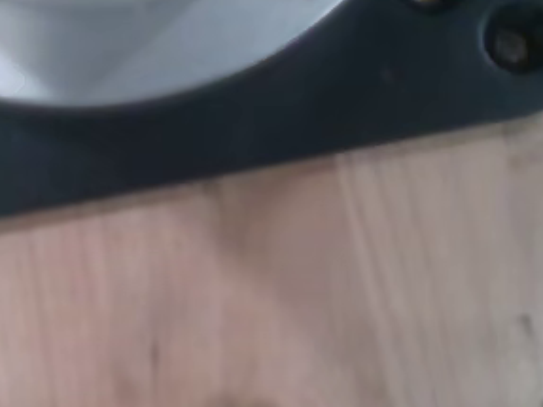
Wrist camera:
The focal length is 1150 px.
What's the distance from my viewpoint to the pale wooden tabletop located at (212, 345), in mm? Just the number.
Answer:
183
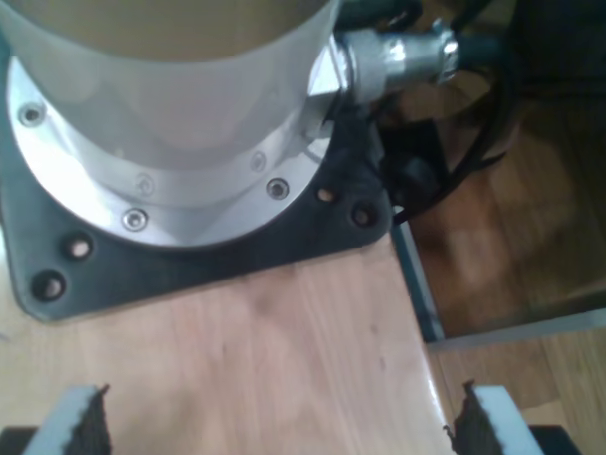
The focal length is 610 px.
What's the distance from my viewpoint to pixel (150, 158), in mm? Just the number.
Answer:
183
